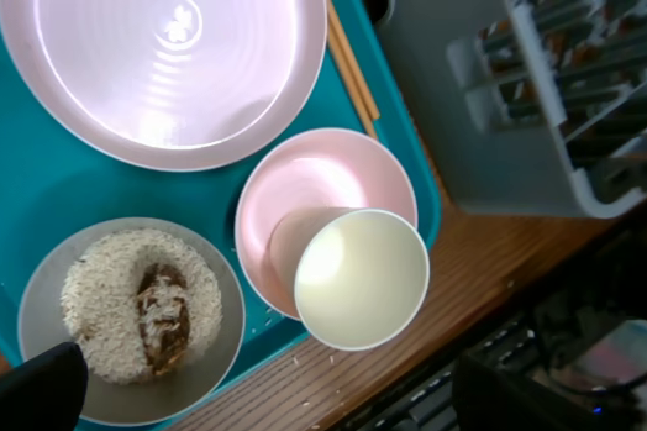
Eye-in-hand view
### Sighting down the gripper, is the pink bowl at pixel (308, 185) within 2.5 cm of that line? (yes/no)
No.

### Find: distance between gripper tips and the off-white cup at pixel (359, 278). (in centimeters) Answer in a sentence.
The fingertips are 16.3 cm from the off-white cup at pixel (359, 278).

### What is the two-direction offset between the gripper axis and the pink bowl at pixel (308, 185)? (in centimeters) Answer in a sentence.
The sideways and vertical offset from the gripper's axis to the pink bowl at pixel (308, 185) is 2.5 cm to the right and 2.5 cm down.

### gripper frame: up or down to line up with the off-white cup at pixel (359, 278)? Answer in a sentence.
To aim directly at the off-white cup at pixel (359, 278), the end effector must shift, in its own frame, down.

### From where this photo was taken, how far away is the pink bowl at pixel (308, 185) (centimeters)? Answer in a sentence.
The pink bowl at pixel (308, 185) sits about 27.2 cm away.

